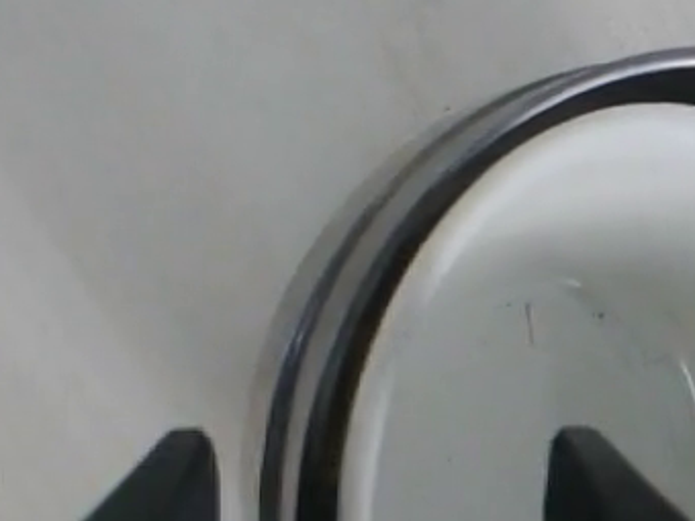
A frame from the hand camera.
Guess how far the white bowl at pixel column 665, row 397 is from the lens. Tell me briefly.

Its depth is about 0.208 m.

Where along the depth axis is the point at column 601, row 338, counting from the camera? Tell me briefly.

0.204 m or so.

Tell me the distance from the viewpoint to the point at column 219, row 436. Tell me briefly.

The point at column 219, row 436 sits about 0.211 m away.

